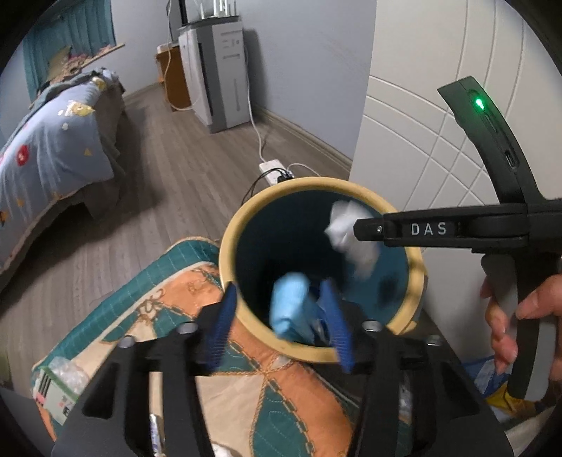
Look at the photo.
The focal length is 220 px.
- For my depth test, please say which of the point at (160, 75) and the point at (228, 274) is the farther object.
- Looks like the point at (160, 75).
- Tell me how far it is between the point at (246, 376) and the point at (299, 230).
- About 0.257 m, straight-line.
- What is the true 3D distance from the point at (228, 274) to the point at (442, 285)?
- My estimate is 0.434 m.
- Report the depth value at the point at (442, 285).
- Depth: 0.365 m.
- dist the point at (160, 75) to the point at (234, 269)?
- I get 1.751 m.
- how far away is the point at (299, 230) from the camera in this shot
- The point at (299, 230) sits about 0.381 m away.
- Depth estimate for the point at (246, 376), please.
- I'd say 0.187 m.
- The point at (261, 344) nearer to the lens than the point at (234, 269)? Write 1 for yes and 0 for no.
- 1
